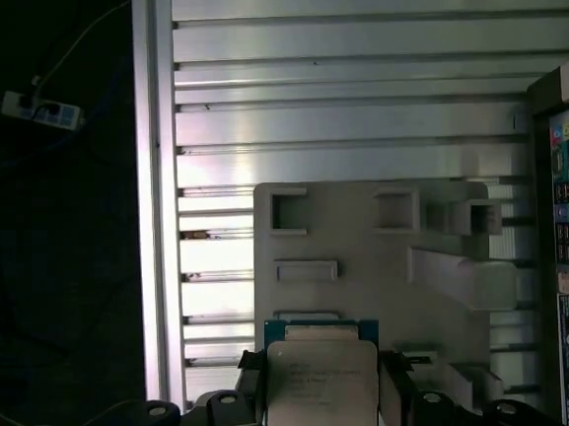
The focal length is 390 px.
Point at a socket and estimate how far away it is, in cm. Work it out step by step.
Pixel: (68, 119)
Edge pixels: (3, 102), (82, 120)
Size in the image = √((82 − 3)² + (120 − 102)²) = 81 px
Physical size ≈ 23.8 cm
Depth = focal length × physical size / size in the image = 390 × 23.8 / 81 = 114.6 cm
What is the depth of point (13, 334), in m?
1.165
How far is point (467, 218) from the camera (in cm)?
31.9
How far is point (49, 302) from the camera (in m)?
1.166
